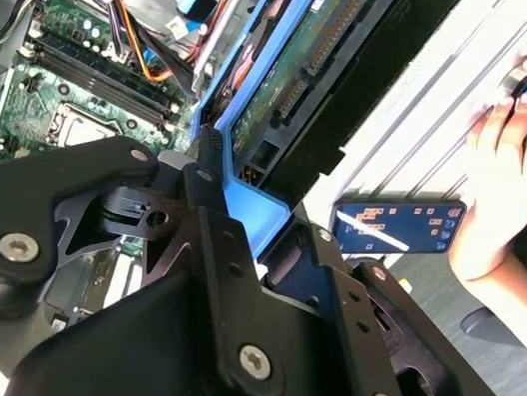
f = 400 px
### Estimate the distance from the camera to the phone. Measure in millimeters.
492 millimetres

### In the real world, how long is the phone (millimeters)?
162 millimetres

